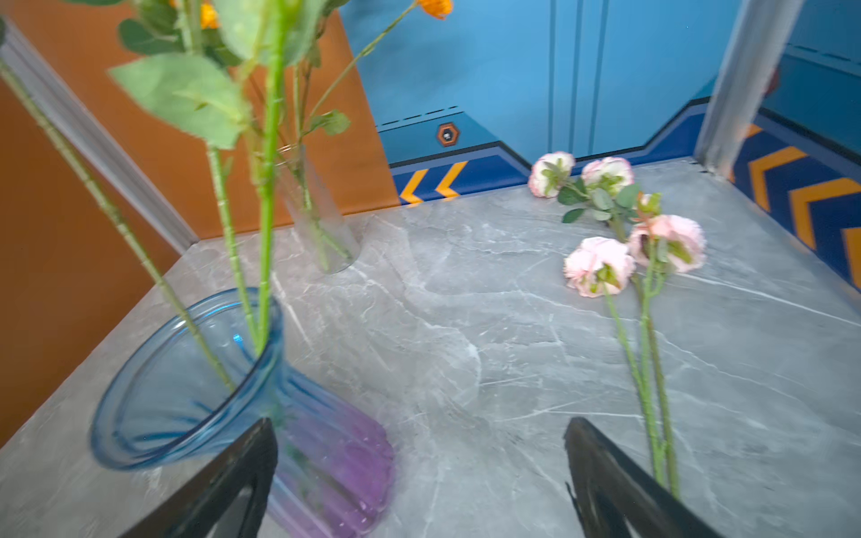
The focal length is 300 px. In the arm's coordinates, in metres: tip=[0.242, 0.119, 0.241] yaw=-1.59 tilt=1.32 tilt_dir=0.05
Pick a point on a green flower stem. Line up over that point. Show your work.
Green flower stem: at (638, 374)
Going straight down, the gripper lands: below the picture
Error right in the picture ≈ 0.168 m
Error up in the picture ≈ 0.118 m
Picture right, in the arm's axes = (cos(yaw), sin(yaw)) = (cos(-1.59), sin(-1.59)) = (-0.019, -1.000)
Picture up, in the arm's axes = (-sin(yaw), cos(yaw)) = (1.000, -0.019)
Move = error right × picture right + error up × picture up = 0.168 × (-0.019, -1.000) + 0.118 × (1.000, -0.019) = (0.115, -0.170) m
New position = tip + move = (0.242, 0.119) + (0.115, -0.170) = (0.357, -0.051) m
Distance to move = √(0.115² + (-0.170)²) = 0.205 m
Lined up before moving (within 0.02 m)? 0.205 ≥ 0.02, so no
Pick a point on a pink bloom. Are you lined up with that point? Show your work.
Pink bloom: at (599, 253)
Going straight down, the gripper lands: below the picture
Error right in the picture ≈ 0.177 m
Error up in the picture ≈ 0.242 m
Picture right, in the arm's axes = (cos(yaw), sin(yaw)) = (cos(-1.59), sin(-1.59)) = (-0.019, -1.000)
Picture up, in the arm's axes = (-sin(yaw), cos(yaw)) = (1.000, -0.019)
Move = error right × picture right + error up × picture up = 0.177 × (-0.019, -1.000) + 0.242 × (1.000, -0.019) = (0.239, -0.182) m
New position = tip + move = (0.242, 0.119) + (0.239, -0.182) = (0.481, -0.063) m
Distance to move = √(0.239² + (-0.182)²) = 0.300 m
Lined up (within 0.02 m)? 0.300 ≥ 0.02, so no
